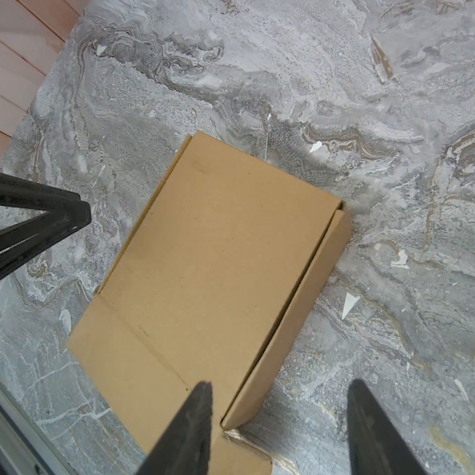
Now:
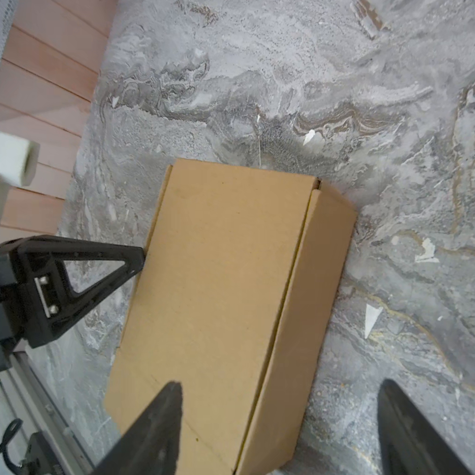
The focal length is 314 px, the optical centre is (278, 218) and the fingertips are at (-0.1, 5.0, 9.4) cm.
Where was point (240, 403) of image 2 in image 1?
[237, 365]
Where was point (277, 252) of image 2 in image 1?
[295, 249]
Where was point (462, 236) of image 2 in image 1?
[428, 253]
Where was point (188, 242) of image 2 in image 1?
[200, 211]
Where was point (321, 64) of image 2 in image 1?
[335, 89]
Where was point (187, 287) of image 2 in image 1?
[194, 251]
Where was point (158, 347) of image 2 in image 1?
[151, 302]
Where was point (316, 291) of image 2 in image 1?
[316, 283]
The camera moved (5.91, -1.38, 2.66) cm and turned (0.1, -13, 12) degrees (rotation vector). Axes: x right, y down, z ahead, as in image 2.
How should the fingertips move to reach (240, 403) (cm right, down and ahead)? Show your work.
Same point in image 1: (237, 365)
Lens distortion: small
With the camera's turn undone = (237, 365) rotated by (-0.1, 13, -12) degrees = (340, 365)
Disparity in x = 340 - 240 = 100 px
Pixels from centre = 340 - 278 = 62 px
Depth = (focal length × move right - pixels from centre × move ahead) / disparity = (314 × 5.91 - 62 × 2.66) / 100 = (1855.74 - 164.92) / 100 = 1690.82 / 100 = 16.9 cm
Right of the camera ≈ -2.0 cm
Down from the camera ≈ 9.3 cm
Offset = (right, down, depth) - fingertips = (-2.0, 9.3, 16.9) - (-0.1, 5.0, 9.4) = (-1.9, 4.3, 7.5) cm
Would closing now pinch that exact spot? no
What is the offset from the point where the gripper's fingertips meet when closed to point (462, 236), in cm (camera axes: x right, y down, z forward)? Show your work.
Same point in image 1: (428, 253)
Lens distortion: small
With the camera's turn undone = (428, 253) rotated by (-0.1, 13, -12) degrees = (533, 214)
Disparity in x = 533 - 462 = 71 px
Pixels from centre = 533 - 278 = 255 px
Depth = (focal length × move right - pixels from centre × move ahead) / disparity = (314 × 5.91 - 255 × 2.66) / 71 = (1855.74 - 678.3) / 71 = 1177.44 / 71 = 16.6 cm
Right of the camera = (x - centre x) × depth / focal length = (462 - 278) × 16.6 / 314 = 9.7 cm
Down from the camera = (y - centre y) × depth / focal length = (236 - 218) × 16.6 / 314 = 1.0 cm
Offset = (right, down, depth) - fingertips = (9.7, 1.0, 16.6) - (-0.1, 5.0, 9.4) = (9.8, -4.0, 7.2) cm
Would closing now pinch that exact spot? no
